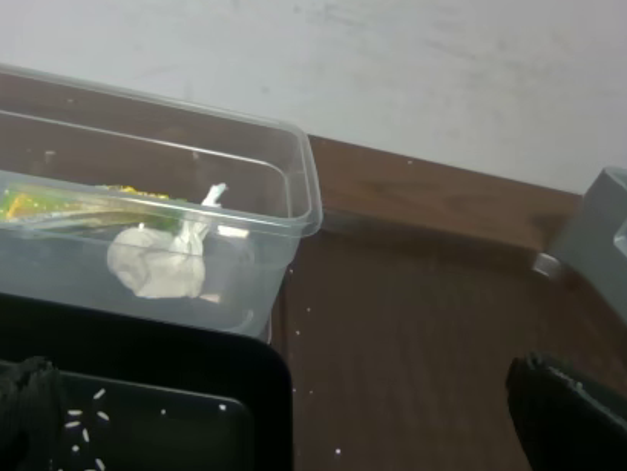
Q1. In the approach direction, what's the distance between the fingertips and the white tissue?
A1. About 154 millimeters

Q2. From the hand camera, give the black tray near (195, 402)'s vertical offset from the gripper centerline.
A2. 144 millimeters down

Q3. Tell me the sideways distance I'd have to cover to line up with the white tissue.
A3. 68 millimeters to the left

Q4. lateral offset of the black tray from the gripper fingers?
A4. 47 millimeters to the left

